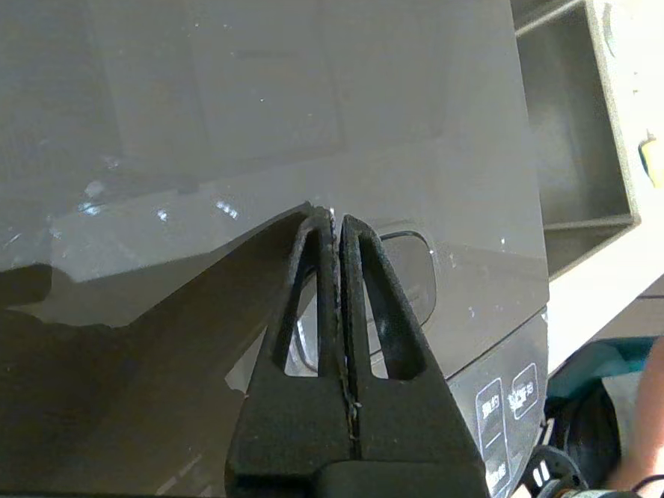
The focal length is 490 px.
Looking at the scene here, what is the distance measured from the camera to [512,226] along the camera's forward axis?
21.1 cm

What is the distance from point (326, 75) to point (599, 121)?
779 mm

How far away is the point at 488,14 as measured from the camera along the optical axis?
0.681ft

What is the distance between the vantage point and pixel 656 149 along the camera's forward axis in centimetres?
78.8

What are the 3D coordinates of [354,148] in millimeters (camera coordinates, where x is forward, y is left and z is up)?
(156, -7, 32)

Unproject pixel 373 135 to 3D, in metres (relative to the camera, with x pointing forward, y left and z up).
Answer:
(0.161, -0.013, 0.037)

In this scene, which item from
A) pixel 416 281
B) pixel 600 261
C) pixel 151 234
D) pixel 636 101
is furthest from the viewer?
pixel 636 101

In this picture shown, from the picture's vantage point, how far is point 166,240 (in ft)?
0.374

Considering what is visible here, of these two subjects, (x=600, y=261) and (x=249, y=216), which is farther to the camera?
(x=600, y=261)

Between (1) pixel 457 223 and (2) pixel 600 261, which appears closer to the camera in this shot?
(1) pixel 457 223

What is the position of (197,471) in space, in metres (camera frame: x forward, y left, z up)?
(0.120, 0.034, -0.056)

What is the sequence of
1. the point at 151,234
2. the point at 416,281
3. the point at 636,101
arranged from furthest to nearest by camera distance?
1. the point at 636,101
2. the point at 416,281
3. the point at 151,234

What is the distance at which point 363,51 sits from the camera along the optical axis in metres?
0.160

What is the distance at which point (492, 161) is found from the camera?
0.669ft

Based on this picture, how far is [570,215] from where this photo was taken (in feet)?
2.611

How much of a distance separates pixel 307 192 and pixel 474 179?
8.1 cm

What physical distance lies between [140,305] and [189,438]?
3.6cm

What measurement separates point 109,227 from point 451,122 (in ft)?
0.432

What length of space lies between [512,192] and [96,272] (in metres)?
0.169

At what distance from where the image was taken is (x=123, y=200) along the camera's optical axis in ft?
0.352

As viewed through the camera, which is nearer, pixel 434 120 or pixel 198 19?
pixel 198 19

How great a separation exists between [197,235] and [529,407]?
0.160 m

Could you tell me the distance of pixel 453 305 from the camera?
0.606 ft
